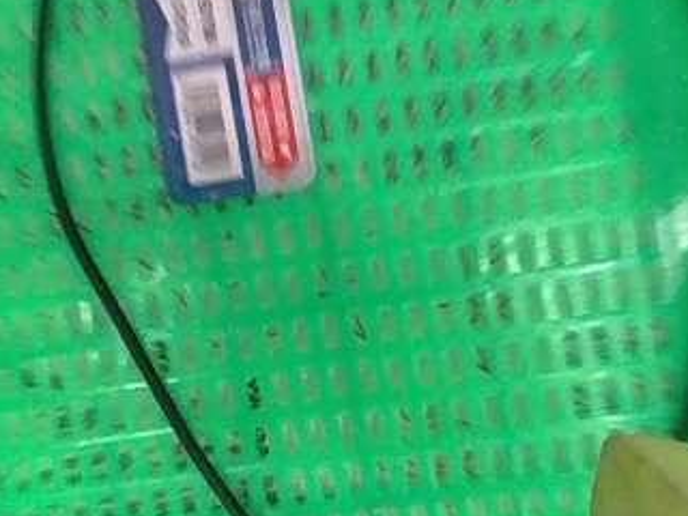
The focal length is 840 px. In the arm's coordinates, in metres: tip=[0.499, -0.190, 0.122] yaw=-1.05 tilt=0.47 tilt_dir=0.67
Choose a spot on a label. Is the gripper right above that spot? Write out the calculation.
Label: at (216, 22)
Where the gripper would land: (310, 334)
Gap right in the picture ≈ -0.020 m
Gap up in the picture ≈ 0.071 m
Picture right, in the arm's axes = (cos(yaw), sin(yaw)) = (cos(-1.05), sin(-1.05)) = (0.498, -0.867)
Picture up, in the arm's axes = (-sin(yaw), cos(yaw)) = (0.867, 0.498)
Move = gap right * picture right + gap up * picture up = -0.020 * (0.498, -0.867) + 0.071 * (0.867, 0.498) = (0.052, 0.053) m
Goal = tip + move = (0.499, -0.190) + (0.052, 0.053) = (0.551, -0.137) m
Length of the move = sqrt(0.052^2 + 0.053^2) = 0.074 m
Lined up (within 0.02 m)? 0.074 >= 0.02, so no
